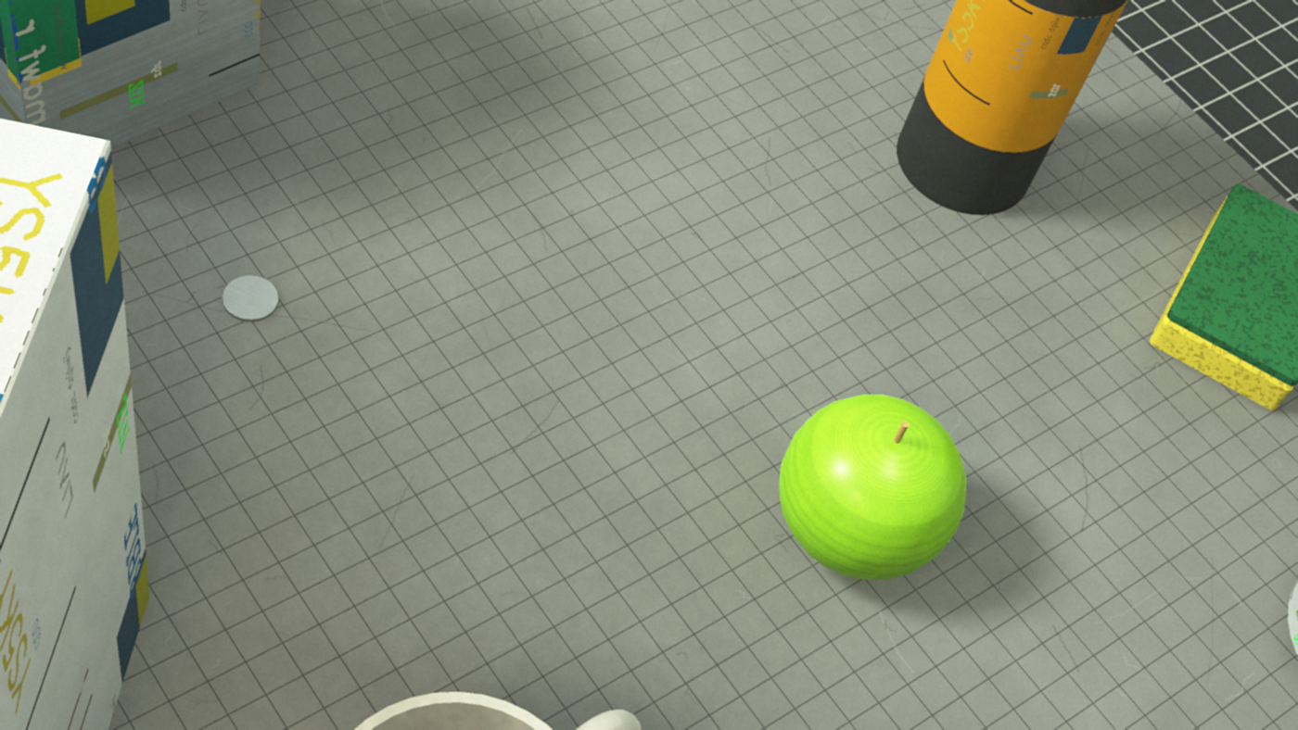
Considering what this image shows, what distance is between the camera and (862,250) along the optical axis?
746 millimetres

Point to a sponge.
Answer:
[1240,300]

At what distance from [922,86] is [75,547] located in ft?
1.377

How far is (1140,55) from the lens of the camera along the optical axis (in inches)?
84.63

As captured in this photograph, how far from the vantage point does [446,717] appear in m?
0.492

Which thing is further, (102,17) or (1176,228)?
(1176,228)

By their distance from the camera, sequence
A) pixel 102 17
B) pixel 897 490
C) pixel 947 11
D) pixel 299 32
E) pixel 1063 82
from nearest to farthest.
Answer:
pixel 897 490, pixel 102 17, pixel 1063 82, pixel 299 32, pixel 947 11

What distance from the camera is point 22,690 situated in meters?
0.443

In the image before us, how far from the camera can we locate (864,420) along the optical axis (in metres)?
0.622

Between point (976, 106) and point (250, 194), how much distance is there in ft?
0.944

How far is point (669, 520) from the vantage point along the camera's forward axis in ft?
2.146

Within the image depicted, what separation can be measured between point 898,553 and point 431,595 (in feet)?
0.524

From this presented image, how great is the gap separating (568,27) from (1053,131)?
0.213m

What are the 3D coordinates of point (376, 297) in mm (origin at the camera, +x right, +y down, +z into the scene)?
(-103, -25, 688)

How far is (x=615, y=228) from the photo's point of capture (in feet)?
2.393

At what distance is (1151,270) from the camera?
769 mm

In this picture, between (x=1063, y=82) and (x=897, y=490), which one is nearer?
(x=897, y=490)

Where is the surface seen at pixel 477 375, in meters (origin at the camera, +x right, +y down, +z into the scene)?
(-0.064, 0.004, 0.676)
